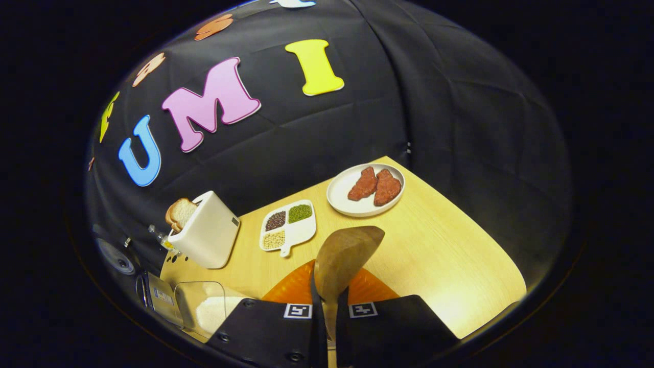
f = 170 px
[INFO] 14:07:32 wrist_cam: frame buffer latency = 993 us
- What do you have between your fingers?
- A brownish spoon-like utensil
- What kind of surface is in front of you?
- It is a light wood-coloured tabletop with a black cloth backdrop behind it.
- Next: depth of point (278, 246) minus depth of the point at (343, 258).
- 0.254 m
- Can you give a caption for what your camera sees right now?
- A gripper reaches over a wooden table set with a toaster, a divided dish and a plate of reddish-brown food, with colourful letters on the black backdrop.
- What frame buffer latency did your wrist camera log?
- The logged frame buffer latency was 993 us.
